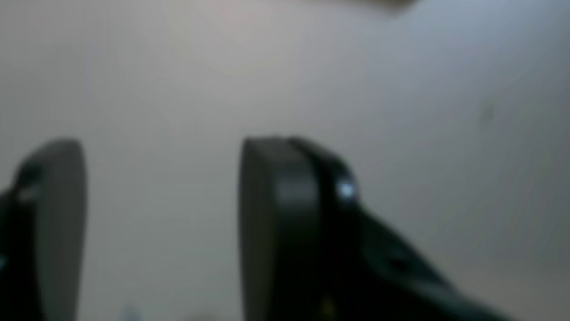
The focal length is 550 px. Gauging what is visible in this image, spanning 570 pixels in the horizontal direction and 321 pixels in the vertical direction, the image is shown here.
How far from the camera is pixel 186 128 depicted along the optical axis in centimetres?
15.3

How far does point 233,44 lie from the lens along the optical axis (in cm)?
16.1

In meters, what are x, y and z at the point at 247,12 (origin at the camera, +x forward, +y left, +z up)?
(0.165, 0.012, 0.042)

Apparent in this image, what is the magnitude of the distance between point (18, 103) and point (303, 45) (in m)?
0.086

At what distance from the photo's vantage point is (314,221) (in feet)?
0.276

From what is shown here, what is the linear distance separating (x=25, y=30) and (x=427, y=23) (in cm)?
11.9

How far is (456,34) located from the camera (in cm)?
15.8

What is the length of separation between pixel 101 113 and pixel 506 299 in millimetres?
115

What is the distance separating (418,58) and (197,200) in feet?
0.225

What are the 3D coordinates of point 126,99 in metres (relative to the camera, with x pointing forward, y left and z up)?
(0.157, 0.046, 0.018)

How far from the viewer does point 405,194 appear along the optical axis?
143mm

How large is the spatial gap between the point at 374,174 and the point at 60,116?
0.091 metres

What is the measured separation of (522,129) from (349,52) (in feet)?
0.153

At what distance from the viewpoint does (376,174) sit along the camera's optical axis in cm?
14.6

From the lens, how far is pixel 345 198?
86mm

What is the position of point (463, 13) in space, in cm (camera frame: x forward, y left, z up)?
(16.0, -4.5, 3.7)

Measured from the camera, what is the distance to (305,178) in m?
0.086

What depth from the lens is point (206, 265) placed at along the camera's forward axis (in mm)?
139
